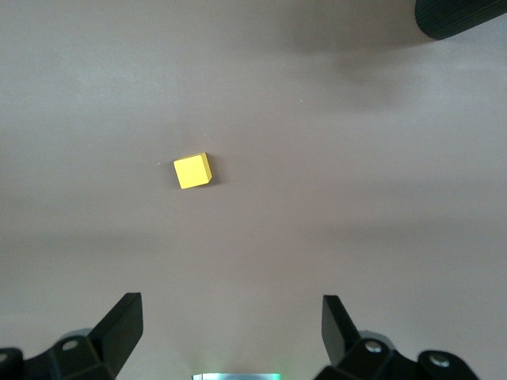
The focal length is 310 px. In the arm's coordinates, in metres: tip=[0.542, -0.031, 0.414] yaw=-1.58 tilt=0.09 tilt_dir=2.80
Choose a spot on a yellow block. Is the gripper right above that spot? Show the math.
Yellow block: pixel (192, 168)
Where the gripper would land: (254, 177)
Offset right in the picture ≈ -0.103 m
Offset up in the picture ≈ 0.025 m
Picture right, in the arm's axes = (cos(yaw), sin(yaw)) = (cos(-1.58), sin(-1.58)) = (-0.009, -1.000)
Picture up, in the arm's axes = (-sin(yaw), cos(yaw)) = (1.000, -0.009)
Move = offset right × picture right + offset up × picture up = -0.103 × (-0.009, -1.000) + 0.025 × (1.000, -0.009) = (0.026, 0.103) m
New position = tip + move = (0.542, -0.031) + (0.026, 0.103) = (0.568, 0.072) m
Distance to move = √(0.026² + 0.103²) = 0.106 m
Lined up (within 0.02 m)? 0.106 ≥ 0.02, so no
